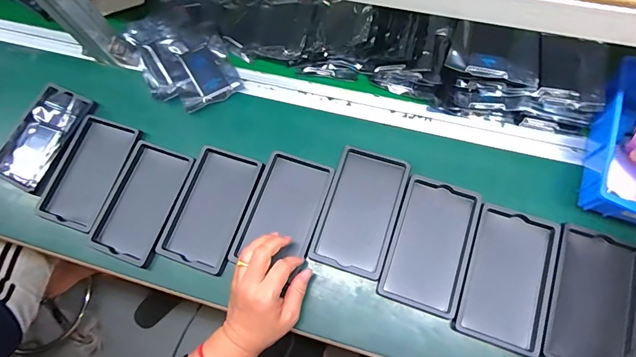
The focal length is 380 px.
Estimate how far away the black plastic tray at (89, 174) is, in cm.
54.4
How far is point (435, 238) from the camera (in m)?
0.470
